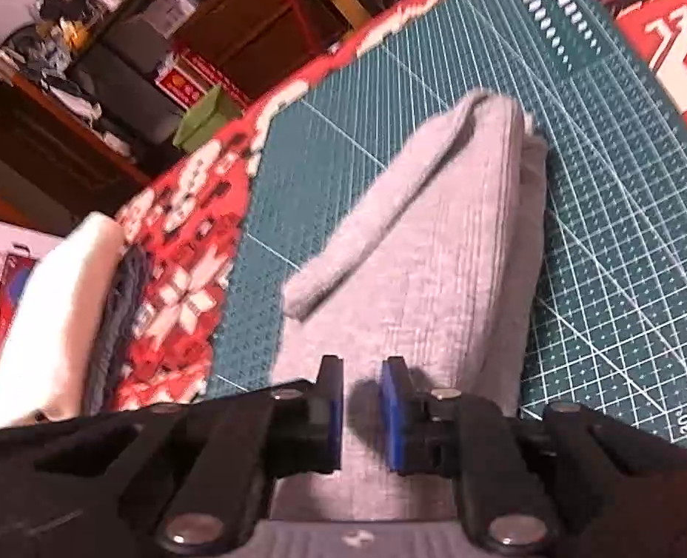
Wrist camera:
In this image, the depth of the point at (183, 188) is roughly 57.7cm.
The camera is separated from the point at (673, 375) by 15.2cm.
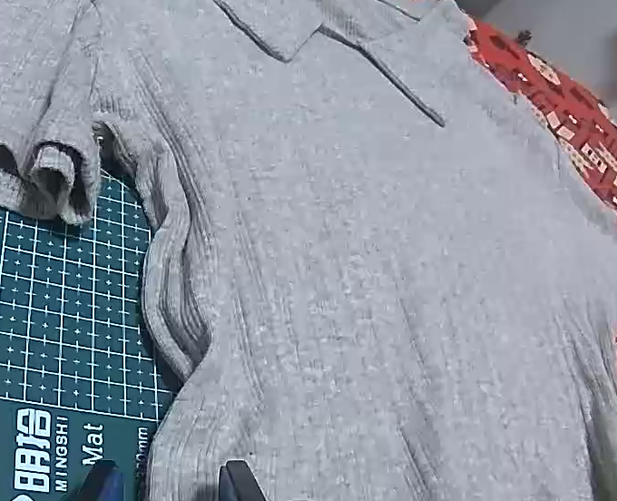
In this image, the depth of the point at (508, 188) is roughly 41.5cm.
The camera is separated from the point at (378, 194) by 32.2cm.
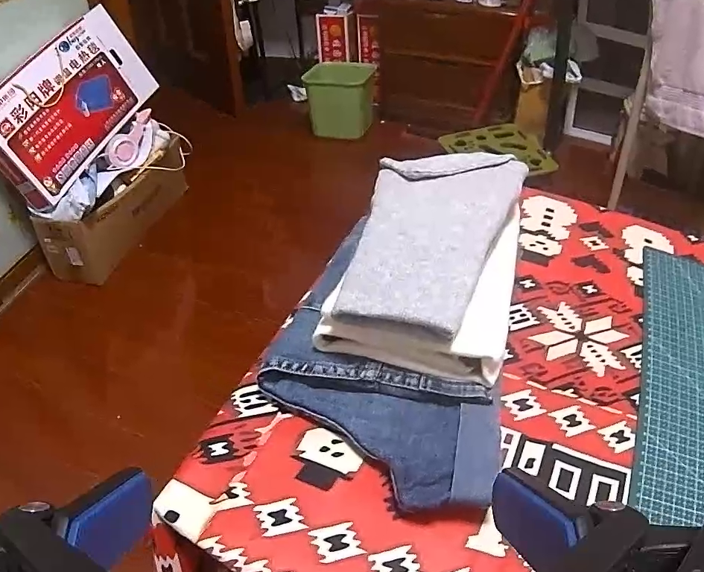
In this image, the depth of the point at (290, 218) is roughly 156.6cm.
The camera is separated from the point at (34, 159) by 118.5cm.
